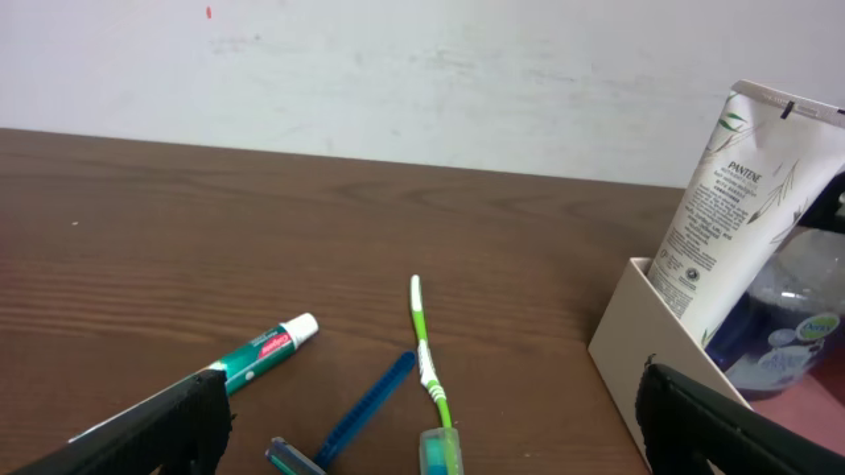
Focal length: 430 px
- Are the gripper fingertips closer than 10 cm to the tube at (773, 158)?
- No
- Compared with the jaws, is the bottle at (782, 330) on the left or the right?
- Looks like right.
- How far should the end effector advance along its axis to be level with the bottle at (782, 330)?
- That'd be 140 mm.
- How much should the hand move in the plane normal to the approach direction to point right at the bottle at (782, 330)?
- You'd move 220 mm right and 94 mm down.
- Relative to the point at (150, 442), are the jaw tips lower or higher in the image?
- In the image, the jaw tips appear higher than the point at (150, 442).
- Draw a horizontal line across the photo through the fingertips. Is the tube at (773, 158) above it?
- Yes.
